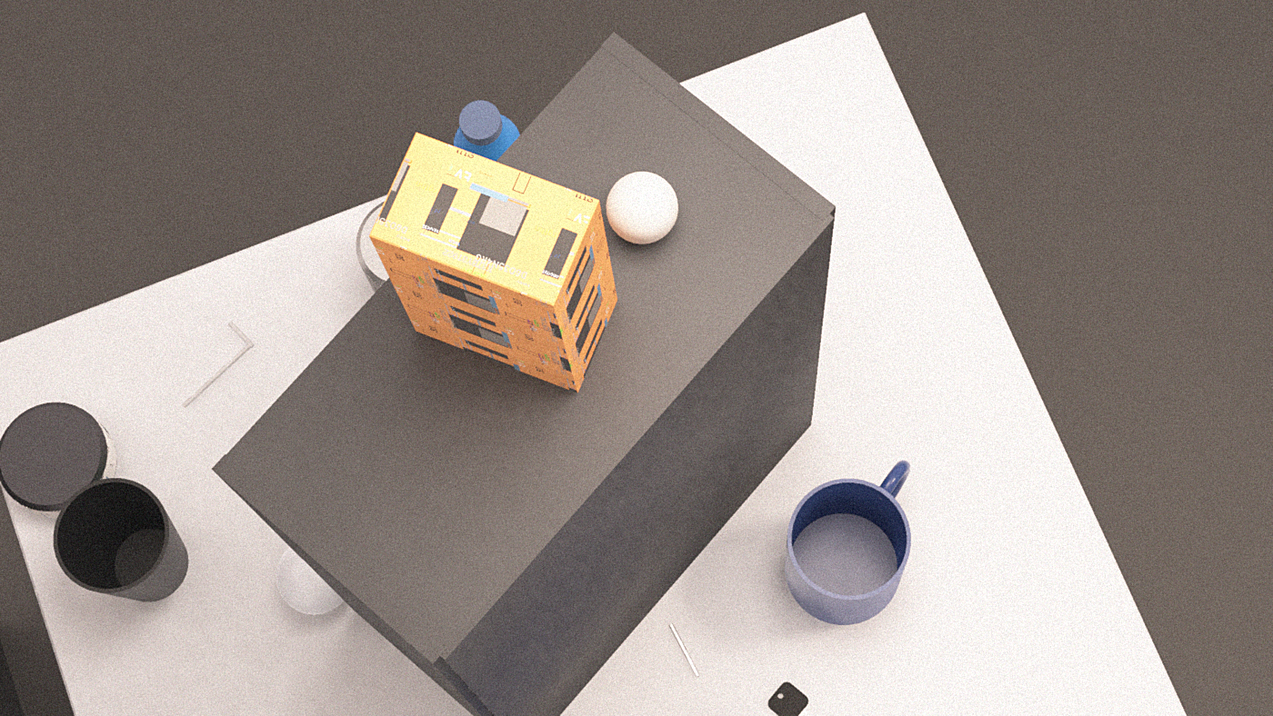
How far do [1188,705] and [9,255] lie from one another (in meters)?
1.432

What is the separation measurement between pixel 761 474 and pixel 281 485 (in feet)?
1.766

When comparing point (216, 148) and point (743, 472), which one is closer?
point (743, 472)

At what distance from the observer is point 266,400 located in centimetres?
178.1

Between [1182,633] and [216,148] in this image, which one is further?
[216,148]

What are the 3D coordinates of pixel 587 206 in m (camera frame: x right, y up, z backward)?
(-0.024, 0.074, -1.122)

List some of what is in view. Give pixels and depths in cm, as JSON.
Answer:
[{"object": "can", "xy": [54, 456], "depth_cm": 174.1}, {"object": "key", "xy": [788, 701], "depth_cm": 169.8}]

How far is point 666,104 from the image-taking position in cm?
131.4

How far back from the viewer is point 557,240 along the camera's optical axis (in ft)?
3.670

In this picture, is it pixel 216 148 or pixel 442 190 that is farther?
pixel 216 148

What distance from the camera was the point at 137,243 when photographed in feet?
8.837

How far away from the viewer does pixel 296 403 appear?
1.276 meters

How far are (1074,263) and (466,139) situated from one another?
113.9 cm

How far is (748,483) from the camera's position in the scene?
169.8 cm

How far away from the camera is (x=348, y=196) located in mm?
2697

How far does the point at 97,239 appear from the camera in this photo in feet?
8.848

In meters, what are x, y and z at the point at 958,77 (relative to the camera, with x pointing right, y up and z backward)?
(0.377, 0.328, -2.702)

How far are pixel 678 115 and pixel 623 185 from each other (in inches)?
2.82
